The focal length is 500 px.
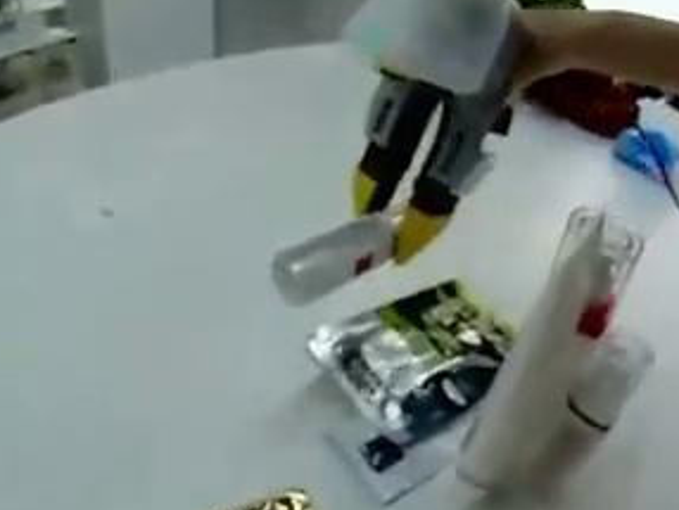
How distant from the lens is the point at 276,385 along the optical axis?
0.331 m

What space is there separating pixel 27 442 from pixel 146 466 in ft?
0.299

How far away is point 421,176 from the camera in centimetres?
30.6

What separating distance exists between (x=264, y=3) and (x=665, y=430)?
10.568 feet

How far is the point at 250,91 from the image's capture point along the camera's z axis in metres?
0.893

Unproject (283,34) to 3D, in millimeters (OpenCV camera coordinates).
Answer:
(-329, -1411, 2965)

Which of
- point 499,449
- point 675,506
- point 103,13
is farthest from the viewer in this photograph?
point 103,13

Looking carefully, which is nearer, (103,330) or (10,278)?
(103,330)

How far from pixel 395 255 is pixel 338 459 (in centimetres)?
13.7

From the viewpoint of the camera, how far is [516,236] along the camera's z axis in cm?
52.3

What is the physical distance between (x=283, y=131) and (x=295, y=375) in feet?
1.535

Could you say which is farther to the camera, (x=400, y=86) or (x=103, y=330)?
(x=103, y=330)

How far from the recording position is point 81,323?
368 mm

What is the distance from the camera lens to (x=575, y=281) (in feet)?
0.540

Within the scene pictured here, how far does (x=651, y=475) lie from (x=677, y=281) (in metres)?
0.301

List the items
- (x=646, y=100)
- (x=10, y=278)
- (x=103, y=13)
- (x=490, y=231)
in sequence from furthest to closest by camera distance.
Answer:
(x=103, y=13) > (x=646, y=100) > (x=490, y=231) > (x=10, y=278)

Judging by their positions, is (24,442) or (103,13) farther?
(103,13)

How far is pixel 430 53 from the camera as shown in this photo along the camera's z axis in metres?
0.226

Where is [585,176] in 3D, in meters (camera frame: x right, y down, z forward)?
(0.373, -0.132, 0.703)

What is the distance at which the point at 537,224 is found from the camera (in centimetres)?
55.2

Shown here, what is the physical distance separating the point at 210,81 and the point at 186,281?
0.669 m

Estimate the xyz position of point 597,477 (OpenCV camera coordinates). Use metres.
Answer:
(0.176, 0.140, 0.281)

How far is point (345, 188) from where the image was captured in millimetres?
578
